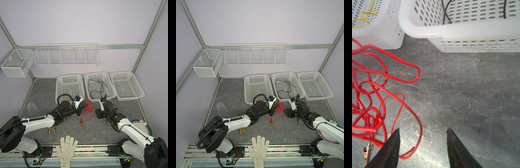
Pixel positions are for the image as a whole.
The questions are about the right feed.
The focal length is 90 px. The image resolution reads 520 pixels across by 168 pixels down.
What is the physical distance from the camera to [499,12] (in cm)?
19.6

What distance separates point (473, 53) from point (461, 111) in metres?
0.106

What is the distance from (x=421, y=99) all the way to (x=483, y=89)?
113 millimetres

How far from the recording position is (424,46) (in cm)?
21.9

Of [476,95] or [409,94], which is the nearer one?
[476,95]

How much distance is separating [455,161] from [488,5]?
0.257 m

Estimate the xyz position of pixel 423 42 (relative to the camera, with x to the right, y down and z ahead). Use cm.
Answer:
(-3.0, -9.4, 22.2)

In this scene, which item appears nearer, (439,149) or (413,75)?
(439,149)

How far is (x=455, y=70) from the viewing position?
0.193 m

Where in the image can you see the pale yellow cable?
(360, 19)

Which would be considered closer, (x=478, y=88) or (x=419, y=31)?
(x=419, y=31)

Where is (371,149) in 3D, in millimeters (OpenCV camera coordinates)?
(-138, 132, 190)

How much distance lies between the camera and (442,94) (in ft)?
0.614

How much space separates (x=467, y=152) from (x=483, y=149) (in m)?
0.113

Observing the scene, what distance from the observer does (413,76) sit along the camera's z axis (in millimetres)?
208

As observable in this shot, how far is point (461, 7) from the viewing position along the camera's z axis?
0.701 feet

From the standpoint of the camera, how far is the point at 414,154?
0.173m

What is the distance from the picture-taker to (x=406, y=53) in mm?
225
